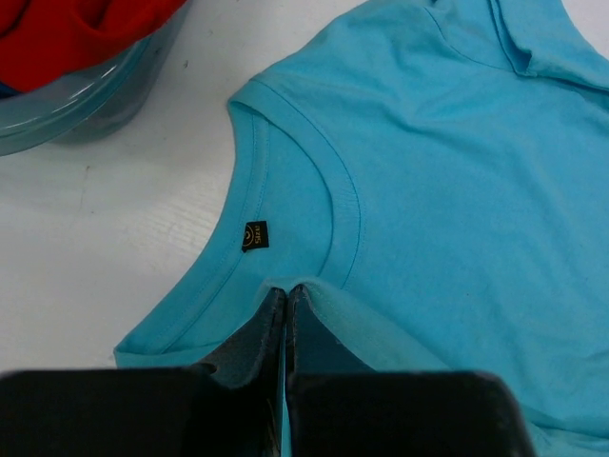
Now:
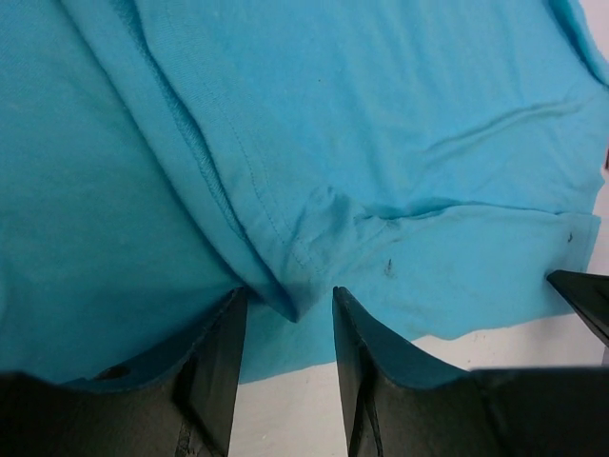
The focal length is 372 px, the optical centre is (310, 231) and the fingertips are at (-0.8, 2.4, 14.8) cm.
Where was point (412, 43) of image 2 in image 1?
[566, 263]
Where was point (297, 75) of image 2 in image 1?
[448, 290]
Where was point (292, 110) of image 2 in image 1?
[443, 314]
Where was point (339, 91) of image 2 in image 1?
[485, 302]
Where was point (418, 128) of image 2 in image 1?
[576, 335]
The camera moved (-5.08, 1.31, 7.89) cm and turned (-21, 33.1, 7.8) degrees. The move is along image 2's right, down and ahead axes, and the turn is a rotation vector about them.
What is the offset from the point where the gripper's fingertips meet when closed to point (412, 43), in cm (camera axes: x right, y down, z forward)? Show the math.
Same point in image 1: (566, 263)
Lens distortion: small
Without the rotation = (566, 263) rotated by (21, -33.1, -7.8) degrees = (316, 110)
Disparity in x = 316 - 412 = -96 px
Pixels from centre = 316 - 310 = 6 px
Depth = (focal length * move right - pixels from centre * move ahead) / disparity = (372 * (-5.08) - 6 * 7.89) / (-96) = (-1889.76 - 47.34) / (-96) = -1937.1 / (-96) = 20.2 cm
Right of the camera = (x - centre x) * depth / focal length = (412 - 310) * 20.2 / 372 = 5.5 cm
Down from the camera = (y - centre y) * depth / focal length = (43 - 231) * 20.2 / 372 = -10.2 cm
Offset = (right, down, depth) - fingertips = (5.5, -10.2, 20.2) - (-0.8, 2.4, 14.8) = (6.3, -12.6, 5.4) cm
Between the fingers? no
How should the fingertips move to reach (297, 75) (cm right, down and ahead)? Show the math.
Same point in image 1: (448, 290)
Lens distortion: small
Without the rotation = (448, 290) rotated by (21, -33.1, -7.8) degrees = (221, 145)
Disparity in x = 221 - 297 = -76 px
Pixels from centre = 221 - 310 = -89 px
Depth = (focal length * move right - pixels from centre * move ahead) / disparity = (372 * (-5.08) - (-89) * 7.89) / (-76) = (-1889.76 - (-702.21)) / (-76) = -1187.55 / (-76) = 15.6 cm
Right of the camera = (x - centre x) * depth / focal length = (297 - 310) * 15.6 / 372 = -0.5 cm
Down from the camera = (y - centre y) * depth / focal length = (75 - 231) * 15.6 / 372 = -6.5 cm
Offset = (right, down, depth) - fingertips = (-0.5, -6.5, 15.6) - (-0.8, 2.4, 14.8) = (0.3, -8.9, 0.8) cm
Between the fingers? no
